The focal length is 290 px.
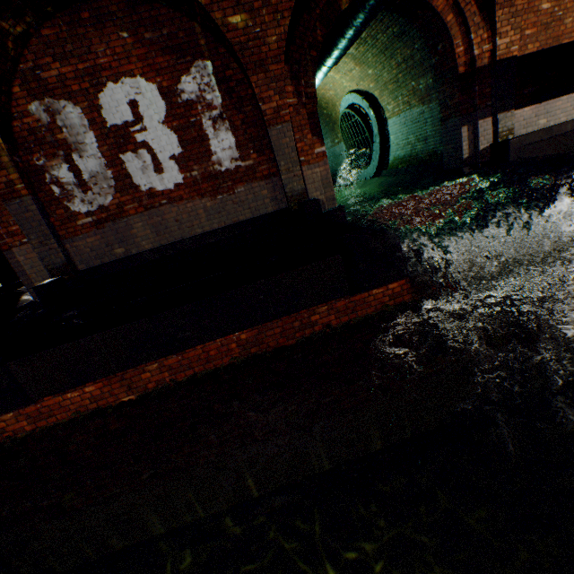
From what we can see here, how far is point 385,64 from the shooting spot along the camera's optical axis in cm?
883

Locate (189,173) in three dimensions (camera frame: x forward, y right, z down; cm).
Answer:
(577, -196, -228)

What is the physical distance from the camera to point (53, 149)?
17.2 ft

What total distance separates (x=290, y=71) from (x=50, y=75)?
4176mm

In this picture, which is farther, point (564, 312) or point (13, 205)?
point (564, 312)

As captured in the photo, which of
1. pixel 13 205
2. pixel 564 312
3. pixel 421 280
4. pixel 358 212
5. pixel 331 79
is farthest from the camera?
pixel 331 79

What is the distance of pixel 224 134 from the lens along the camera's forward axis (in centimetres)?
567

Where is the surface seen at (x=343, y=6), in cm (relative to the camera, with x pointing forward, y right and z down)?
(541, 107, -528)

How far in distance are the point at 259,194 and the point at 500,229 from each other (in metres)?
4.55

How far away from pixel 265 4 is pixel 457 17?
13.4 ft

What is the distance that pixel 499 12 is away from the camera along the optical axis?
560 cm

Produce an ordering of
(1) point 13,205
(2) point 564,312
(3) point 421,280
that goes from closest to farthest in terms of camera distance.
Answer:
1. (3) point 421,280
2. (1) point 13,205
3. (2) point 564,312

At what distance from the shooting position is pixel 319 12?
17.2ft

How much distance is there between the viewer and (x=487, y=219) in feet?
17.4

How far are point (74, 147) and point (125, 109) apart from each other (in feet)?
3.82

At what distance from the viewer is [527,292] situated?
5.43 m

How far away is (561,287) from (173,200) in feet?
25.5

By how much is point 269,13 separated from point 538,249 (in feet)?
20.1

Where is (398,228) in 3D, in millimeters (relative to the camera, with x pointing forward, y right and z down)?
(5090, 1980, -1042)

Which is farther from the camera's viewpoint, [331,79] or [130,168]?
[331,79]

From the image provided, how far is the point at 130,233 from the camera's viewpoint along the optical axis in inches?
233

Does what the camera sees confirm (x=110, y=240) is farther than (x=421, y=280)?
Yes

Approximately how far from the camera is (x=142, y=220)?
19.3 ft
